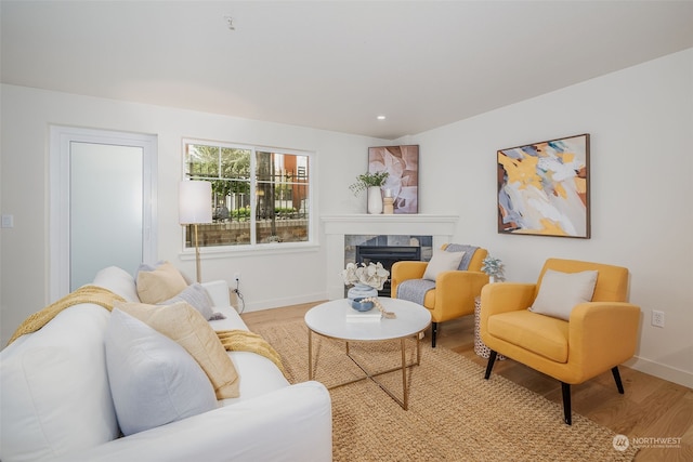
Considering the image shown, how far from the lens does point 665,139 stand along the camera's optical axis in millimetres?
2363

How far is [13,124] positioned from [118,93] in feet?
2.94

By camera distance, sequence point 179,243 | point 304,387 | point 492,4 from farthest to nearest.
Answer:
point 179,243 → point 492,4 → point 304,387

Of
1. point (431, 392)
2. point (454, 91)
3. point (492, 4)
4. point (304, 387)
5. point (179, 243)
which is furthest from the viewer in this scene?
point (179, 243)

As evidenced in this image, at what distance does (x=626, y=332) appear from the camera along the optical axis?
2.01 metres

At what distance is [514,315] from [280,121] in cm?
328

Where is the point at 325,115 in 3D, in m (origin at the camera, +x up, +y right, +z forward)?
(1.33, -0.24, 3.74)

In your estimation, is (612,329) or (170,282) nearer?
(612,329)

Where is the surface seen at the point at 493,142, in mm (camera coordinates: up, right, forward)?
(984, 1626, 3602)

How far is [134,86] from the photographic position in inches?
114

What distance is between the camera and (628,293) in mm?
2566

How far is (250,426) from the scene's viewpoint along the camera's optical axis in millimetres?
965

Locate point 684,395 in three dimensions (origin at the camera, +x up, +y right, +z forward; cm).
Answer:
(-108, 223, 214)

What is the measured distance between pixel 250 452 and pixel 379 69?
2.59m

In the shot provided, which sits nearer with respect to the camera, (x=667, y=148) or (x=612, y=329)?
(x=612, y=329)

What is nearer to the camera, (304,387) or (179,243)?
(304,387)

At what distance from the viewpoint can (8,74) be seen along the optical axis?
2.65m

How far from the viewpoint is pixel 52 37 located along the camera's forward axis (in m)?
2.13

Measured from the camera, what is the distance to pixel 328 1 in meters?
1.79

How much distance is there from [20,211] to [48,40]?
1.66m

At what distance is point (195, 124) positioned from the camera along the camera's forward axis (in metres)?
3.62

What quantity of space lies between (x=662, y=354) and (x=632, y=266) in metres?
0.65

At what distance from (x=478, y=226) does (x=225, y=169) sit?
3.08 meters
